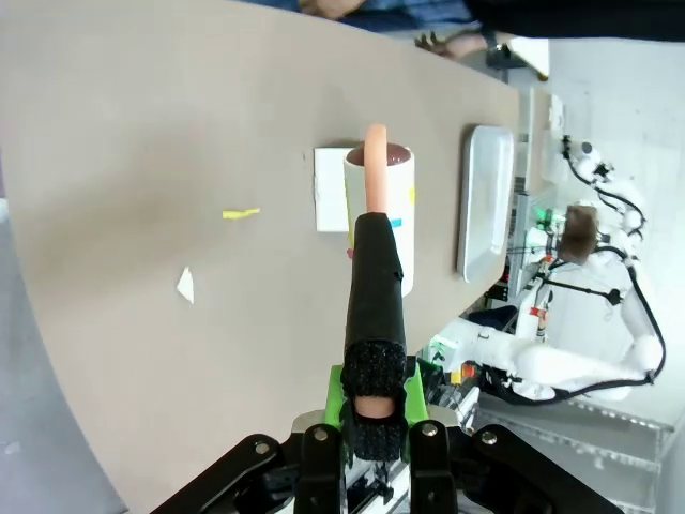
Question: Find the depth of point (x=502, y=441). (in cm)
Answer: Approx. 9.0 centimetres.

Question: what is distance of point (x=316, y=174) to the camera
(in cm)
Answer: Approx. 45.7 centimetres.

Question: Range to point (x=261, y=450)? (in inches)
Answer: Approx. 3.6 inches.

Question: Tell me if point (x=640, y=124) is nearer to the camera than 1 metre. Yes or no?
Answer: No.

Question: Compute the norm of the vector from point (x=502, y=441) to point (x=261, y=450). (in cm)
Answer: Approx. 6.3 centimetres.

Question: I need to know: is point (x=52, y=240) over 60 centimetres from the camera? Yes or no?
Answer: No.

